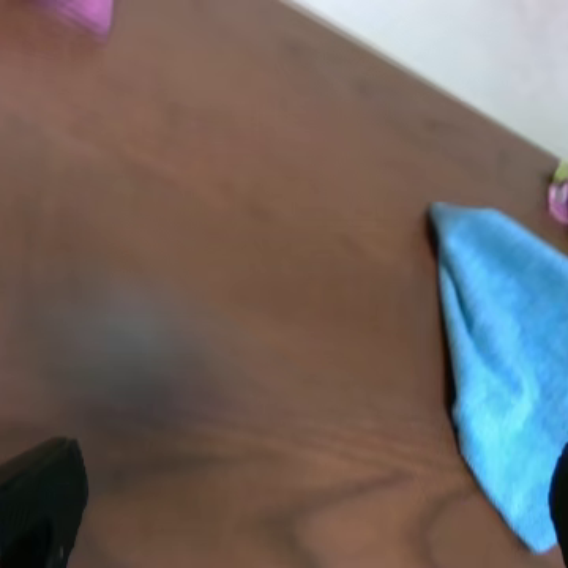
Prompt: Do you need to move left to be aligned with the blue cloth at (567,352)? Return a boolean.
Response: False

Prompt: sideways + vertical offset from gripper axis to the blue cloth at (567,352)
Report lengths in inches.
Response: Right 8.4 in, down 6.6 in

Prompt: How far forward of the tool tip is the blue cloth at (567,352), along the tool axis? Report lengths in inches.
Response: 11.5 in

